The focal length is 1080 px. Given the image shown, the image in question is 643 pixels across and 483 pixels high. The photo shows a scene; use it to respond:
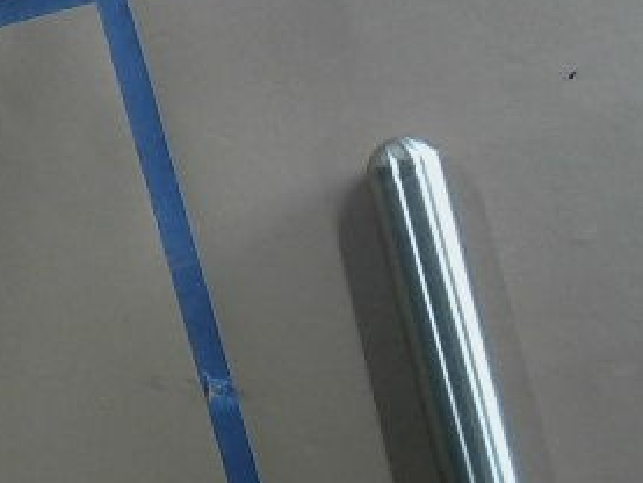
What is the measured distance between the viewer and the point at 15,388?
0.335 metres

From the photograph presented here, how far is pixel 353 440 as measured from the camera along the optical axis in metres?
0.342

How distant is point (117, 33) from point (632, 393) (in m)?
0.200

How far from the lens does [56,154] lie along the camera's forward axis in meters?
0.338

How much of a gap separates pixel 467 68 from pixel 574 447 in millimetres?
126

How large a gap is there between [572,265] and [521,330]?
0.027 meters

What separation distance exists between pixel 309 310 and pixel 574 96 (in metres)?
0.109

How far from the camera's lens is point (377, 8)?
0.347m

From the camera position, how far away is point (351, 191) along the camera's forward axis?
34.5 centimetres

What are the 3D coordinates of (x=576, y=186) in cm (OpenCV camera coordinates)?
(8.2, -1.7, 35.0)

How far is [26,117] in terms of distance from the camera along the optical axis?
1.108 feet

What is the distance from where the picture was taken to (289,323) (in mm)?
342

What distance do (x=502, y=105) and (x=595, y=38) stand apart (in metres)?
0.037

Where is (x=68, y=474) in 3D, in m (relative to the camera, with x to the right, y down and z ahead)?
(-0.080, 0.074, 0.335)

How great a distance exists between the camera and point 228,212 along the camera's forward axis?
342 millimetres

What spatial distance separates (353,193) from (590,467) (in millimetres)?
116

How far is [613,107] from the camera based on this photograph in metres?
0.352

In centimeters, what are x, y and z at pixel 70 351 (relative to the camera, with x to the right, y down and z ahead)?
(-7.9, 3.5, 33.7)
